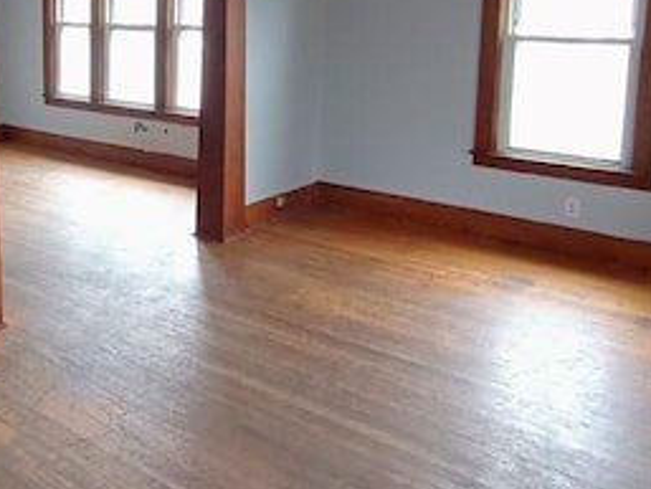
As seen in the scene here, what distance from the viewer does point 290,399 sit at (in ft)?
9.59

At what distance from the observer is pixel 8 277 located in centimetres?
383

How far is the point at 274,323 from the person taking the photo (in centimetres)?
355

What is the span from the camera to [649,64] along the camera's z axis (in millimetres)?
4285

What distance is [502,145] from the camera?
16.0 ft

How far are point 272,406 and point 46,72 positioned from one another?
5.48 metres

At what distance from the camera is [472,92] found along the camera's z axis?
15.8 ft

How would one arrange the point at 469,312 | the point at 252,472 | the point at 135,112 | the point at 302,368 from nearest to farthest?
the point at 252,472, the point at 302,368, the point at 469,312, the point at 135,112

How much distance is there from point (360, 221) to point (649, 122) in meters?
1.82

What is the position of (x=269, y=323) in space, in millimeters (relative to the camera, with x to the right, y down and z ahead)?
(-276, 340, 3545)

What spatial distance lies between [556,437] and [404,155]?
262 centimetres

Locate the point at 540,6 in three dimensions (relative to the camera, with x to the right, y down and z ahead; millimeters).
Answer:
(1293, -1468, 4573)

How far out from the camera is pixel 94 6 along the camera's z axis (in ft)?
21.6

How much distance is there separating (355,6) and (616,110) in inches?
69.3

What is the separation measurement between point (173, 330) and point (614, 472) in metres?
1.75

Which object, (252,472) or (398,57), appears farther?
(398,57)

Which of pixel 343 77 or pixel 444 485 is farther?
pixel 343 77

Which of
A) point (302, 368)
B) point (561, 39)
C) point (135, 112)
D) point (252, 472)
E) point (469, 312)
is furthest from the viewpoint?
point (135, 112)

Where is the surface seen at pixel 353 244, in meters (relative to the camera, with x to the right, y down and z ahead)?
(0.15, -0.03, 4.70)

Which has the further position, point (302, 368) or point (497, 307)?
point (497, 307)

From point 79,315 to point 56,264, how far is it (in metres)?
0.73

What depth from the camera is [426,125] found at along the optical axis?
501 centimetres

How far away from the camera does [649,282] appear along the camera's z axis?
439cm
